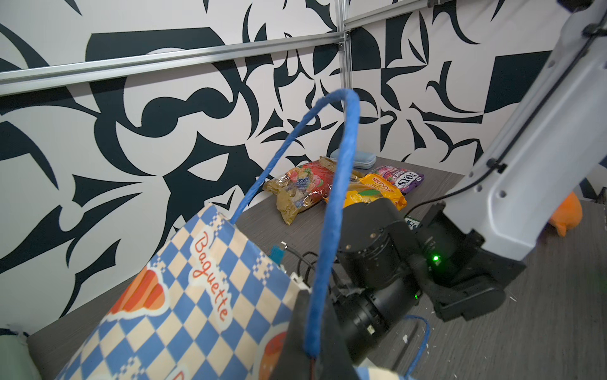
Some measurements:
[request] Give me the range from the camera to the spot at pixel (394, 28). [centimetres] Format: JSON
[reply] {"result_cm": 68.2}
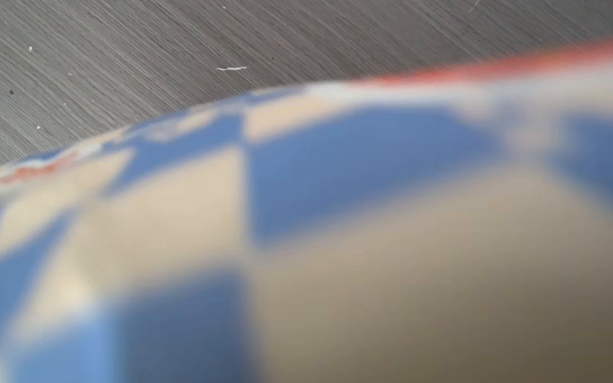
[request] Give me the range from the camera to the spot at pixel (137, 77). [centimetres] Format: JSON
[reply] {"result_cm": 27.0}
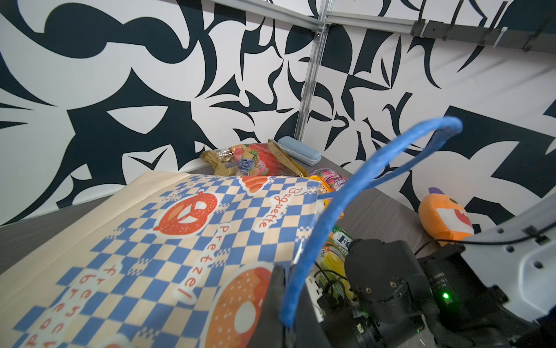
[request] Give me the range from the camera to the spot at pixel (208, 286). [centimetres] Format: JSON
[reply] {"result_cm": 11.1}
